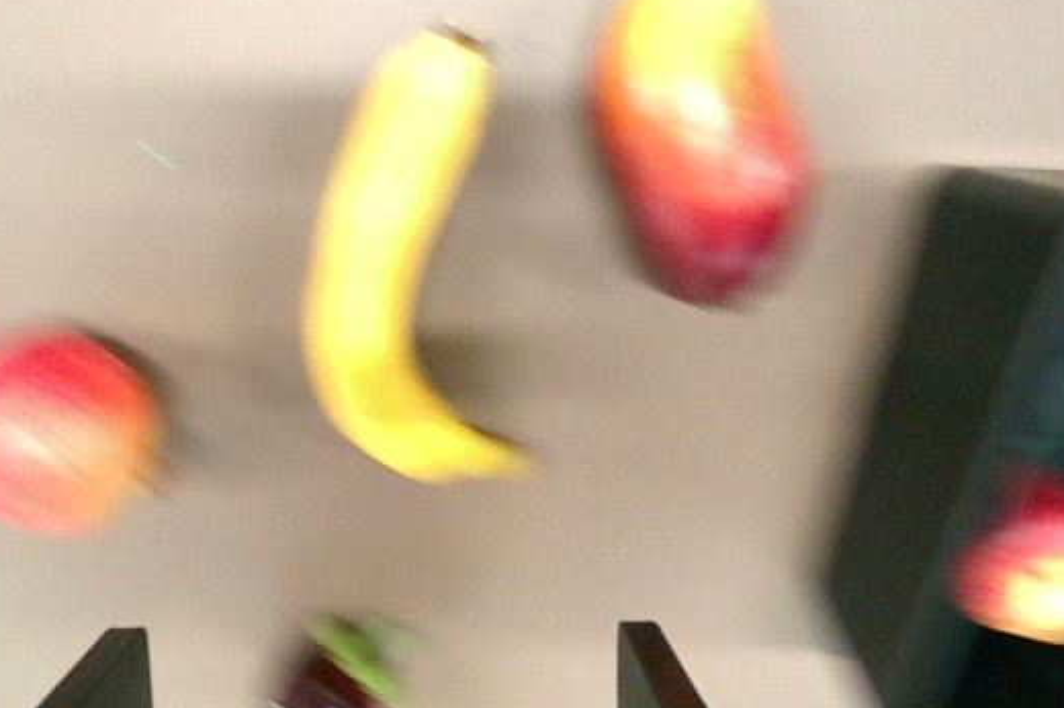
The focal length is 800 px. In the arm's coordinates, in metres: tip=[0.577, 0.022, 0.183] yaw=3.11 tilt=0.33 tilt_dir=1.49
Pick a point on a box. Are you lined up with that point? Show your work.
Box: pixel (954, 457)
Spot straight below the gripper: (419, 305)
Error right in the picture ~ 0.197 m
Error up in the picture ~ -0.035 m
Picture right, in the arm's axes = (cos(yaw), sin(yaw)) = (cos(3.11), sin(3.11)) = (-1.000, 0.032)
Picture up, in the arm's axes = (-sin(yaw), cos(yaw)) = (-0.032, -1.000)
Move = error right * picture right + error up * picture up = 0.197 * (-1.000, 0.032) + (-0.035) * (-0.032, -1.000) = (-0.196, 0.041) m
Target = tip + move = (0.577, 0.022) + (-0.196, 0.041) = (0.381, 0.063) m
Distance to move = sqrt((-0.196)**2 + 0.041**2) = 0.200 m
Lined up (within 0.02 m)? 0.200 >= 0.02, so no
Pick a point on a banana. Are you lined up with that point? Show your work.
Banana: pixel (391, 273)
Spot straight below the gripper: (419, 305)
Error right in the picture ~ -0.008 m
Error up in the picture ~ 0.028 m
Picture right, in the arm's axes = (cos(yaw), sin(yaw)) = (cos(3.11), sin(3.11)) = (-1.000, 0.032)
Picture up, in the arm's axes = (-sin(yaw), cos(yaw)) = (-0.032, -1.000)
Move = error right * picture right + error up * picture up = -0.008 * (-1.000, 0.032) + 0.028 * (-0.032, -1.000) = (0.007, -0.028) m
Target = tip + move = (0.577, 0.022) + (0.007, -0.028) = (0.584, -0.006) m
Distance to move = sqrt(0.007**2 + (-0.028)**2) = 0.029 m
Lined up (within 0.02 m)? 0.029 >= 0.02, so no
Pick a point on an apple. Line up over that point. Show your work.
Apple: pixel (1030, 563)
Spot straight below the gripper: (419, 305)
Error right in the picture ~ 0.248 m
Error up in the picture ~ -0.093 m
Picture right, in the arm's axes = (cos(yaw), sin(yaw)) = (cos(3.11), sin(3.11)) = (-1.000, 0.032)
Picture up, in the arm's axes = (-sin(yaw), cos(yaw)) = (-0.032, -1.000)
Move = error right * picture right + error up * picture up = 0.248 * (-1.000, 0.032) + (-0.093) * (-0.032, -1.000) = (-0.245, 0.101) m
Target = tip + move = (0.577, 0.022) + (-0.245, 0.101) = (0.332, 0.123) m
Distance to move = sqrt((-0.245)**2 + 0.101**2) = 0.265 m
Already lined up (within 0.02 m)? 0.265 >= 0.02, so no
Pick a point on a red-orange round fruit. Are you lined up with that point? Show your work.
Red-orange round fruit: pixel (43, 430)
Spot straight below the gripper: (419, 305)
Error right in the picture ~ -0.137 m
Error up in the picture ~ -0.023 m
Picture right, in the arm's axes = (cos(yaw), sin(yaw)) = (cos(3.11), sin(3.11)) = (-1.000, 0.032)
Picture up, in the arm's axes = (-sin(yaw), cos(yaw)) = (-0.032, -1.000)
Move = error right * picture right + error up * picture up = -0.137 * (-1.000, 0.032) + (-0.023) * (-0.032, -1.000) = (0.138, 0.019) m
Target = tip + move = (0.577, 0.022) + (0.138, 0.019) = (0.715, 0.041) m
Distance to move = sqrt(0.138**2 + 0.019**2) = 0.139 m
Lined up (within 0.02 m)? 0.139 >= 0.02, so no
